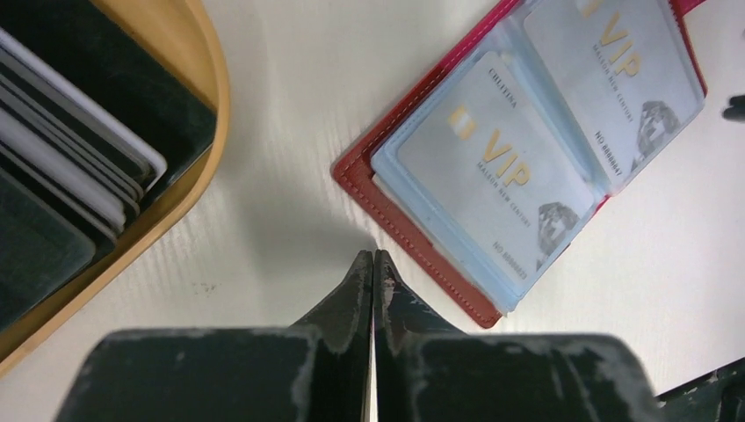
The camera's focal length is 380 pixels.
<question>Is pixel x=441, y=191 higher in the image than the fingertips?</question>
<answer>yes</answer>
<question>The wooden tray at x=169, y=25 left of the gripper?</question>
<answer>yes</answer>
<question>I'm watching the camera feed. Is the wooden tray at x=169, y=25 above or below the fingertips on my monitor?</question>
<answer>above</answer>
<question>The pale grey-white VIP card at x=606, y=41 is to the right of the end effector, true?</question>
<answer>yes</answer>
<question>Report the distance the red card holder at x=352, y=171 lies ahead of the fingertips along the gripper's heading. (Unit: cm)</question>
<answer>2.0 centimetres</answer>
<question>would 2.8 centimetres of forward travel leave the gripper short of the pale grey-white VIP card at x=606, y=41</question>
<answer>yes</answer>
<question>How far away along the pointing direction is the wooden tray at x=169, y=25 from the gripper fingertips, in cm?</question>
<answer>3.1 centimetres</answer>
